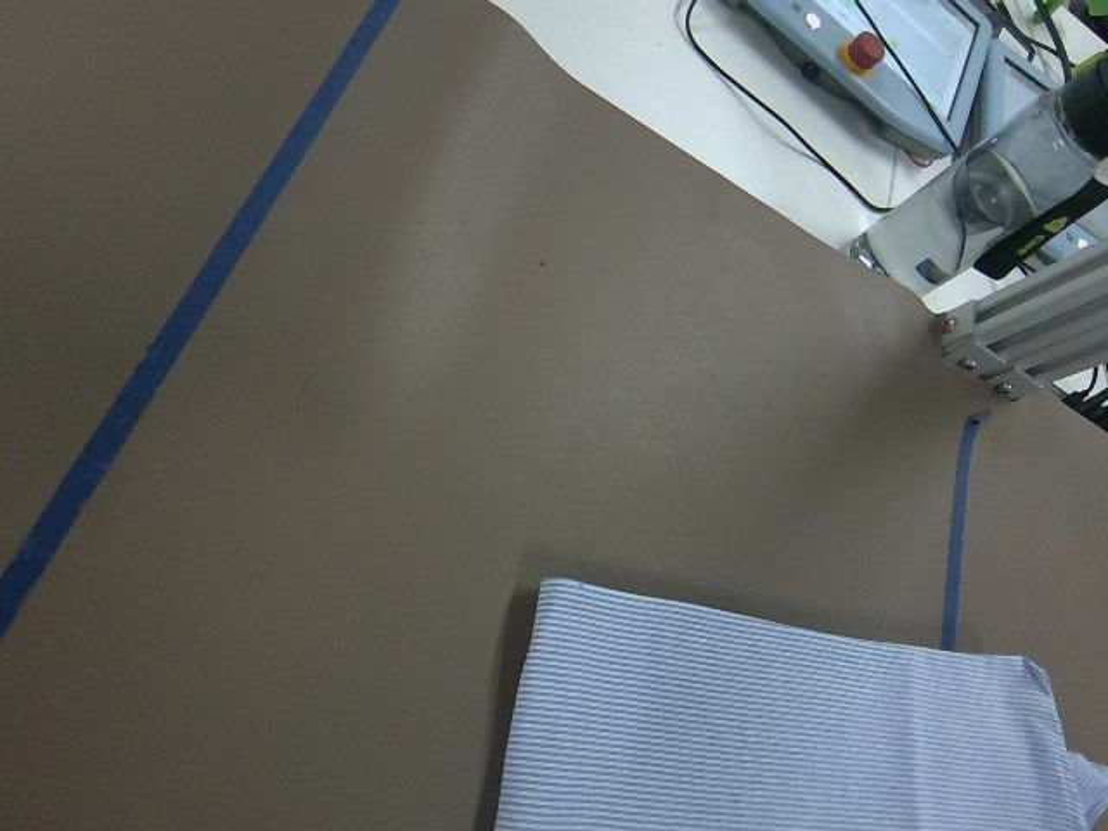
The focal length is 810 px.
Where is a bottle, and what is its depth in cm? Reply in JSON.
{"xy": [1041, 160], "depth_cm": 50.6}
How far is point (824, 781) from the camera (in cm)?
36.1
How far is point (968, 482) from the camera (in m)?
0.468
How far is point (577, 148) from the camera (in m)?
0.416
